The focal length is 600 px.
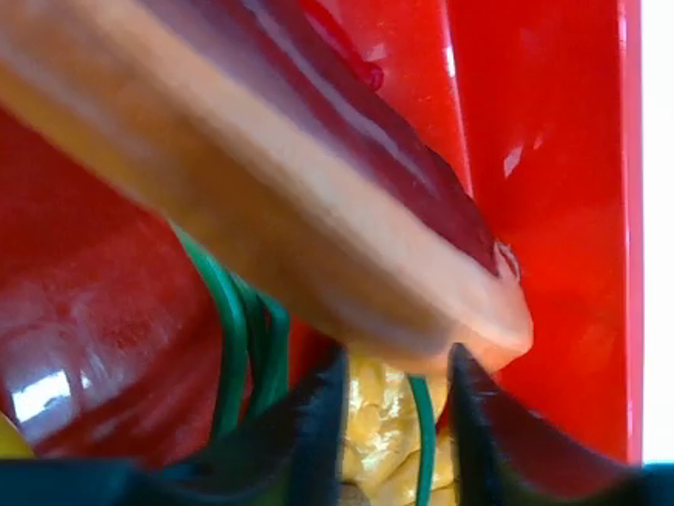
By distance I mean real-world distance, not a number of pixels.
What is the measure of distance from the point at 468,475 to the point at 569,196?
15.9 cm

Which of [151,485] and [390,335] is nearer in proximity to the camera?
[151,485]

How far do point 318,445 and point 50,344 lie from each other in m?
0.100

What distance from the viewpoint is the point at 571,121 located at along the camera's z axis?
0.216 metres

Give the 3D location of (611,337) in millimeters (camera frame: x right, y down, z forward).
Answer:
(117, 36, 246)

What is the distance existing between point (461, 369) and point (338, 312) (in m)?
0.031

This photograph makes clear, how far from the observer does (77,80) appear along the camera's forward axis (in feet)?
0.334

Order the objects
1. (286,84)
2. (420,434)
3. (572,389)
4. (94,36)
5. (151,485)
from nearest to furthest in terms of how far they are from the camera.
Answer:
1. (151,485)
2. (94,36)
3. (286,84)
4. (420,434)
5. (572,389)

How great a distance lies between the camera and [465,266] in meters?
0.154

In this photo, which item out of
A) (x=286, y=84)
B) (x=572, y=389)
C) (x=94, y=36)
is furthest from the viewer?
(x=572, y=389)

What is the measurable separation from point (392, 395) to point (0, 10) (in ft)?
0.554

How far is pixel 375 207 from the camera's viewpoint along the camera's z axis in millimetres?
131

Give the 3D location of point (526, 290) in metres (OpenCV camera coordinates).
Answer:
(0.086, 0.017, 0.267)

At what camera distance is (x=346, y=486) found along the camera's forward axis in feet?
0.735

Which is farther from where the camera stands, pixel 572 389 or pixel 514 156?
pixel 572 389

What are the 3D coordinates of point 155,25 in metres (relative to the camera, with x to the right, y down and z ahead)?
(-0.029, -0.037, 0.102)

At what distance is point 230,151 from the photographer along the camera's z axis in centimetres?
11.1

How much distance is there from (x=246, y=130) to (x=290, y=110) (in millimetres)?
14

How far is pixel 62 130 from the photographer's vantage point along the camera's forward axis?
0.108 metres

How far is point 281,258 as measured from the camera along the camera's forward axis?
12.5cm

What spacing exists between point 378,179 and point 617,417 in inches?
7.68

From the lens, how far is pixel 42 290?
0.534 ft

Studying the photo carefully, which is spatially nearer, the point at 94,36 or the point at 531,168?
the point at 94,36
